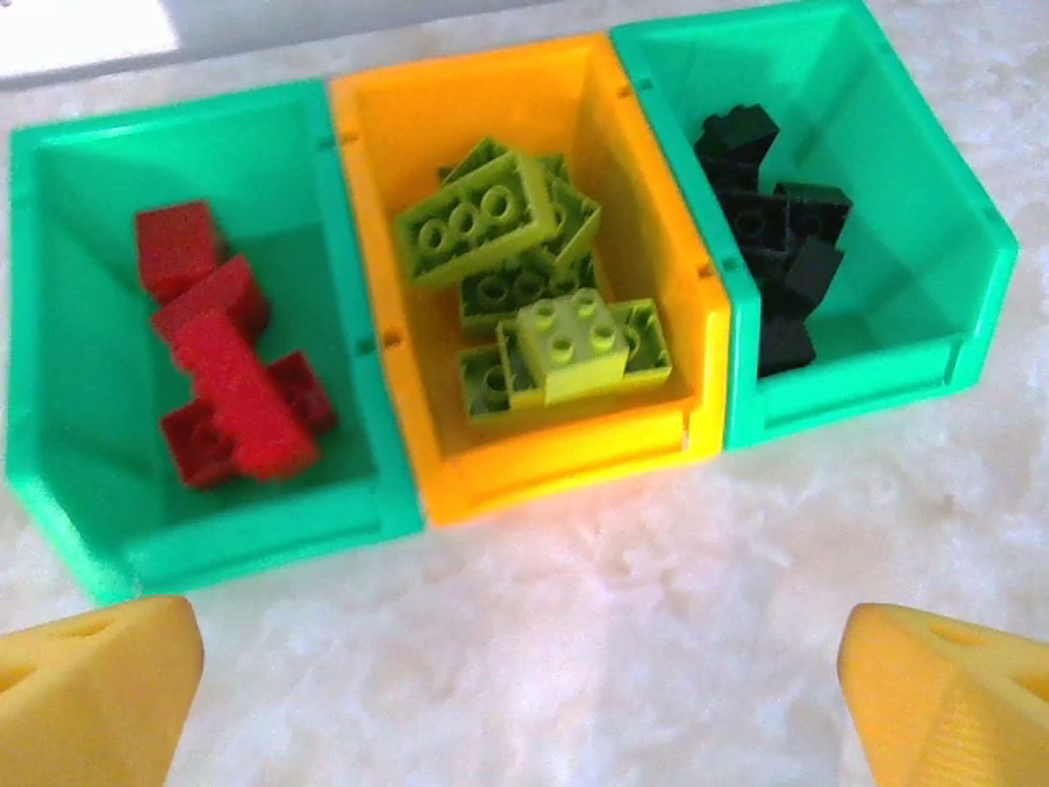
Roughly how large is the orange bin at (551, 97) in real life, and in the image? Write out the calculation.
Actual span ≈ 18.2 cm
Opposite edges: (482, 53), (593, 481)
Span in the image = √((593 − 482)² + (481 − 53)²) = 442 px
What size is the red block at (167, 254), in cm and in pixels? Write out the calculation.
Actual span ≈ 3.5 cm
Opposite edges: (138, 260), (222, 244)
Span in the image = √((222 − 138)² + (260 − 244)²) = 86 px
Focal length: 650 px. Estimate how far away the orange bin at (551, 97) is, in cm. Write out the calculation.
Distance = focal length × actual span ÷ span in the image = 650 × 18.2 ÷ 442 = 26.8 cm
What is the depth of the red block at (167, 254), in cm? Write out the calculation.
Distance = focal length × actual span ÷ span in the image = 650 × 3.5 ÷ 86 = 26.5 cm
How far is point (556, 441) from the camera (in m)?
0.242
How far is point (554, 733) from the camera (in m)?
0.250
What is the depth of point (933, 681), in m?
0.075
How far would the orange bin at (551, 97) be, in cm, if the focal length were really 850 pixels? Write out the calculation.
Distance = focal length × actual span ÷ span in the image = 850 × 18.2 ÷ 442 = 35.0 cm
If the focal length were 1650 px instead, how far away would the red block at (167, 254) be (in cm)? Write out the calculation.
Distance = focal length × actual span ÷ span in the image = 1650 × 3.5 ÷ 86 = 67.2 cm
